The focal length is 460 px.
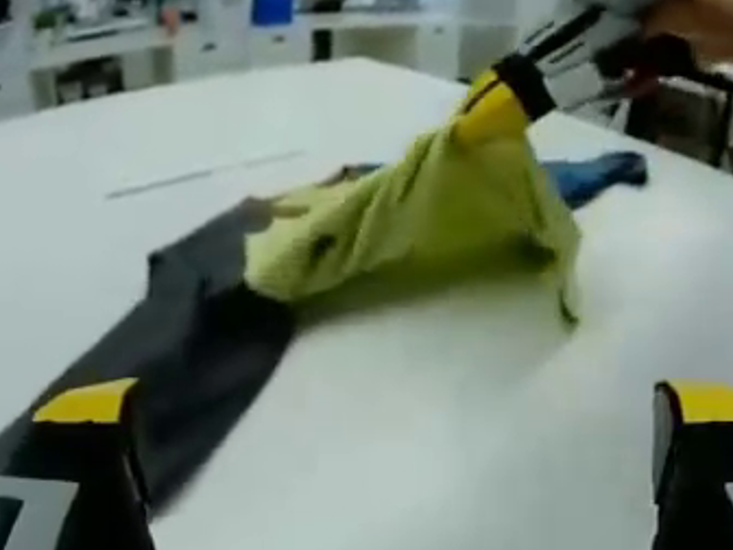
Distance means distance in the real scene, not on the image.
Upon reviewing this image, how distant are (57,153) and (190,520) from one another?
2.127 feet

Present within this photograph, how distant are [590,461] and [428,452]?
8.4cm

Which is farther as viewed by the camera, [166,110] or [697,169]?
[166,110]

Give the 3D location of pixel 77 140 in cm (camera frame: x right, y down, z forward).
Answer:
(-49.1, -20.1, 64.5)

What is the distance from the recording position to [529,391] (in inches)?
9.98

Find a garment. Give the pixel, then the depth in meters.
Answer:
(337, 258), 0.313 meters

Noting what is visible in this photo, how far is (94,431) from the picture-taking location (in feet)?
0.264

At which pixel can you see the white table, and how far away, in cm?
(424,487), 20.6 cm

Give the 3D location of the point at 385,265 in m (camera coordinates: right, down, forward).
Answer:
(0.015, -0.008, 0.367)

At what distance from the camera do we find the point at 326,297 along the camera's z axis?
0.331 meters

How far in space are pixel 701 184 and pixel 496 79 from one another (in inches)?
17.60

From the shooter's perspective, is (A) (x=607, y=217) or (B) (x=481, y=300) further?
(A) (x=607, y=217)

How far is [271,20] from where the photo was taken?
8.340 ft

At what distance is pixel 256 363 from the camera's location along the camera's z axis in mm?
275

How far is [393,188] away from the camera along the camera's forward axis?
301 mm

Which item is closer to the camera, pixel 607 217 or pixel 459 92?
pixel 607 217

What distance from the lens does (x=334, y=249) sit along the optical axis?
0.312 metres

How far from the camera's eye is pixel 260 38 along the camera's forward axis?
7.737 feet

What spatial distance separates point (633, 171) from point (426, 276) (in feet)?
1.128
